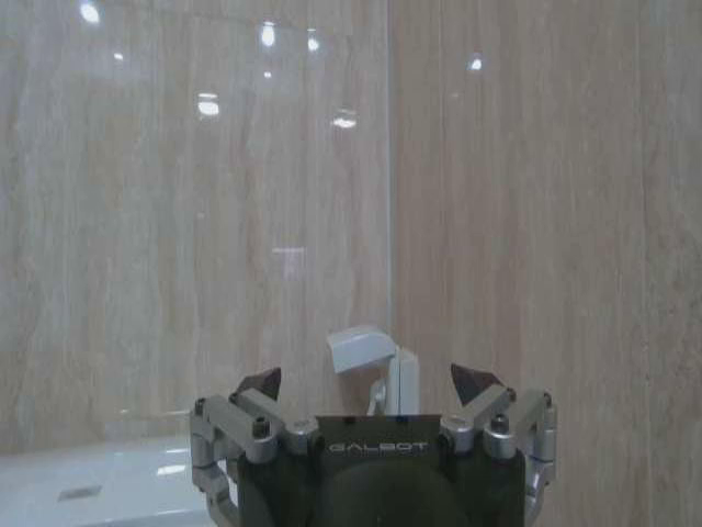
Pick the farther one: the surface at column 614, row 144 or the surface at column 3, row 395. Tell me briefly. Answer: My answer is the surface at column 3, row 395.
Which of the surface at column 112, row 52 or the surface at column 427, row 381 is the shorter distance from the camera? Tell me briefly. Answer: the surface at column 427, row 381
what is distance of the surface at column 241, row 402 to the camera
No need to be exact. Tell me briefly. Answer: The depth is 15 centimetres.
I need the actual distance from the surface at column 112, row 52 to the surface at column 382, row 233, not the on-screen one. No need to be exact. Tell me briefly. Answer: Around 58 centimetres, point to point.
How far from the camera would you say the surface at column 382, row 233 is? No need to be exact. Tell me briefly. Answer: Around 75 centimetres.
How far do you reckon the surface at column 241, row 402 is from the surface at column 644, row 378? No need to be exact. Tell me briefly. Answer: I get 26 centimetres.
